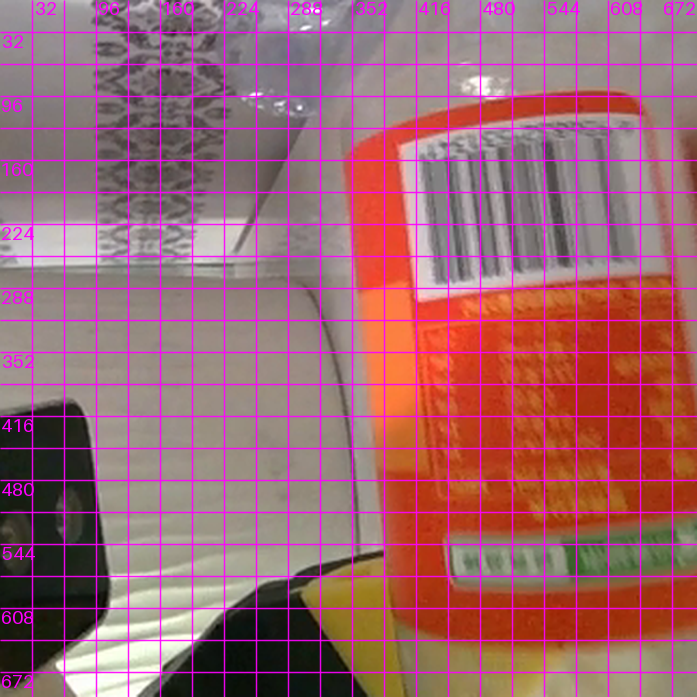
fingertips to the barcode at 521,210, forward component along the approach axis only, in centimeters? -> 4.4cm
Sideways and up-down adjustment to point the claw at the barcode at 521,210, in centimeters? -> Right: 2.3cm, up: 2.2cm
